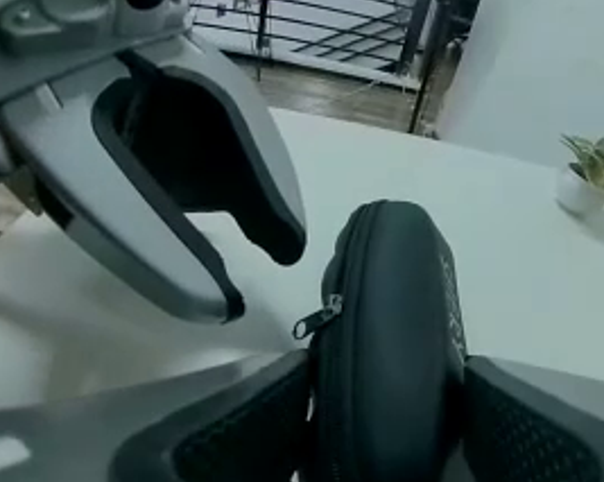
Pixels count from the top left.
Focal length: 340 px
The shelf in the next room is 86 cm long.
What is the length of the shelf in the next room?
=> The shelf in the next room is 86 cm long.
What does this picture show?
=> A gripper holds a dark zippered case over a white table, with another robotic gripper open beside it.
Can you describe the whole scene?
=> Two grippers are at work over a white tabletop, one grasping a dark zippered case and the other open at the upper left. A small plant in a white pot sits at the right edge. Behind the table are a wooden-looking floor, dark metal railings and a pale wall.
Of the case at (381, 351) and point (204, 75), is the latter farther from the camera? Reply YES or NO.
=> YES.
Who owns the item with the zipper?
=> Can't tell from the photo.
